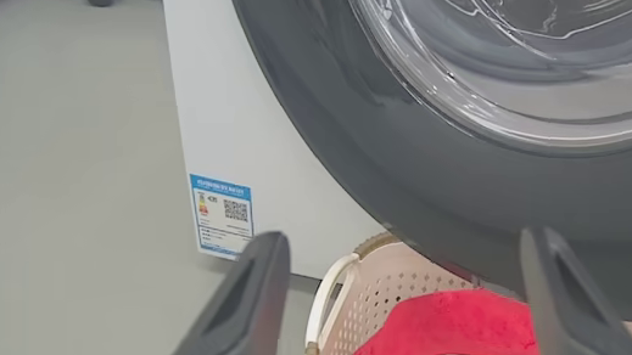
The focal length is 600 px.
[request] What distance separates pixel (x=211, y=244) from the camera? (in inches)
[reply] Along the camera's viewing axis, pixel (x=211, y=244) is 26.3 inches out.
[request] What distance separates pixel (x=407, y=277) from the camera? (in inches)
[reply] Along the camera's viewing axis, pixel (x=407, y=277) is 21.4 inches out.
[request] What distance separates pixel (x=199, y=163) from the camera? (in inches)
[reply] Along the camera's viewing axis, pixel (x=199, y=163) is 23.9 inches out.
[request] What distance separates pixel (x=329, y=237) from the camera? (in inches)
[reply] Along the camera's viewing axis, pixel (x=329, y=237) is 23.1 inches out.
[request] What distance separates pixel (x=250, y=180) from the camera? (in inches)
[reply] Along the camera's viewing axis, pixel (x=250, y=180) is 23.4 inches out.
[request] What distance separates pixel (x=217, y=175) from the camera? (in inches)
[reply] Along the camera's viewing axis, pixel (x=217, y=175) is 23.9 inches out.
